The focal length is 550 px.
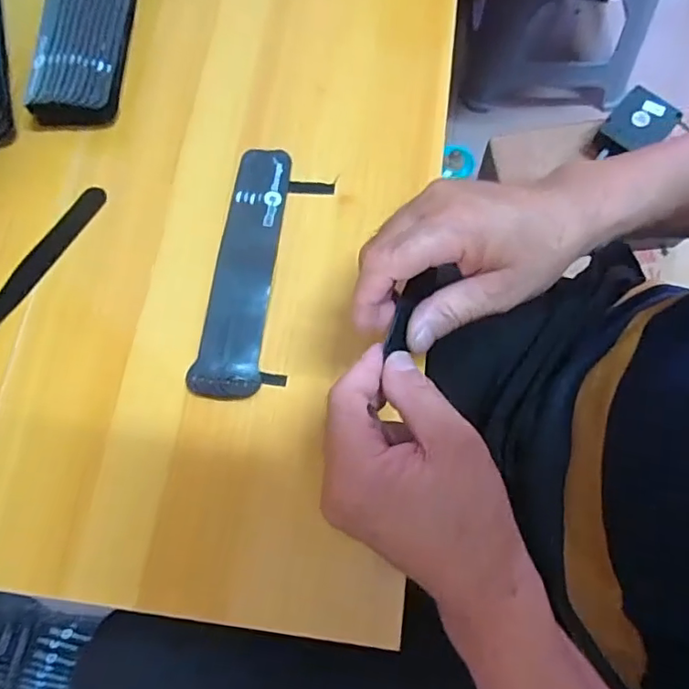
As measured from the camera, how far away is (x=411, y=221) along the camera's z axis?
287mm

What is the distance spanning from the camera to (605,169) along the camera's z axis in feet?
1.048

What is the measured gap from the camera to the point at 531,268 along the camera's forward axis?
0.289m

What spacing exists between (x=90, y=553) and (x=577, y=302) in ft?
1.280

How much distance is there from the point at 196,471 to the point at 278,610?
0.104m

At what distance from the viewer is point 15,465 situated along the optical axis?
0.360 m

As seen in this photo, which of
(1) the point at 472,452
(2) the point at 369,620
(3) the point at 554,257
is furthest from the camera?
(2) the point at 369,620

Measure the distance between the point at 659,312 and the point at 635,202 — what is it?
0.089 meters

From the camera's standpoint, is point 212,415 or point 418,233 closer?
point 418,233

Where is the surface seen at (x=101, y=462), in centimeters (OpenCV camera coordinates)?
(-16.2, 7.9, 37.8)

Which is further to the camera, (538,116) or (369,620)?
(538,116)

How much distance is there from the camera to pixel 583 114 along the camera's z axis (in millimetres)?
1026

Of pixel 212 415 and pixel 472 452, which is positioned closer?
pixel 472 452

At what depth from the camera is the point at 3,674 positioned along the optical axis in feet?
2.394

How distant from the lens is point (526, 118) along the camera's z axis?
1.021 metres

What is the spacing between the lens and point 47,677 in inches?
28.66

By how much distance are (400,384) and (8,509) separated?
260mm

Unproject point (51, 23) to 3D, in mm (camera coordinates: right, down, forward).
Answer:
(-237, -262, 446)

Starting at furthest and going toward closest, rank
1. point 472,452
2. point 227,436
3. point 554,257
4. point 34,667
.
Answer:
point 34,667
point 227,436
point 554,257
point 472,452

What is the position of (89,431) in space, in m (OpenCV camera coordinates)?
(-0.174, 0.059, 0.384)

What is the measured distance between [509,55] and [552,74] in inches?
3.84

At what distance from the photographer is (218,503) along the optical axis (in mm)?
379

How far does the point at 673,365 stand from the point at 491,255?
13.6 centimetres
